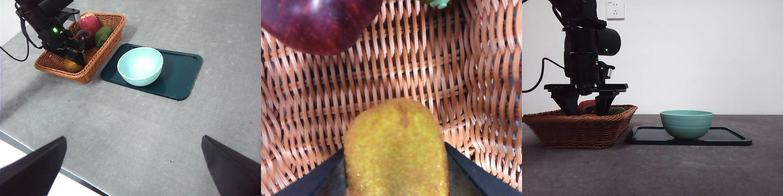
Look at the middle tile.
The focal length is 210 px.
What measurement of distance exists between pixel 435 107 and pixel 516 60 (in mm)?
59

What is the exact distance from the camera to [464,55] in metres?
0.131

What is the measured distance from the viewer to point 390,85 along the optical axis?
0.461ft

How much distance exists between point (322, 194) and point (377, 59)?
3.44 inches

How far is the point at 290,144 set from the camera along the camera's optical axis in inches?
5.84

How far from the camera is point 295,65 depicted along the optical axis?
13.9cm

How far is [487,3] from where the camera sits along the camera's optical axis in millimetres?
107

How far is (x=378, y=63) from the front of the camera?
0.459 feet

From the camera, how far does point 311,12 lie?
0.080 meters

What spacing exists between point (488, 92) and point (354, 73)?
85 millimetres

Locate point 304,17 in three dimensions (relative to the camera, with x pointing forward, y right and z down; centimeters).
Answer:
(8.1, -3.3, -3.1)

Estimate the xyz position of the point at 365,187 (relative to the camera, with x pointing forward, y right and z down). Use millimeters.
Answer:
(91, -11, 40)

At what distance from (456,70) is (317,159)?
0.380 ft

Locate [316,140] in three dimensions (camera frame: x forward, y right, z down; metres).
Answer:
(0.148, -0.053, 0.030)

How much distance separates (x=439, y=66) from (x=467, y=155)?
0.217ft

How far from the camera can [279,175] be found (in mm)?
145

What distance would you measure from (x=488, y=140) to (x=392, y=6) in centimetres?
10.3

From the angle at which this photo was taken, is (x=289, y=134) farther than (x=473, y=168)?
Yes

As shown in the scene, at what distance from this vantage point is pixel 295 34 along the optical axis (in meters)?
0.085

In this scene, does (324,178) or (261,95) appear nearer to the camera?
(324,178)

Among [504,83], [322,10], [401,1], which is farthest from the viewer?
[401,1]

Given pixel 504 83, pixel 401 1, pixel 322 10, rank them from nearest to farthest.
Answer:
pixel 322 10 → pixel 504 83 → pixel 401 1

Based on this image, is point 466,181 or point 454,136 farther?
point 454,136
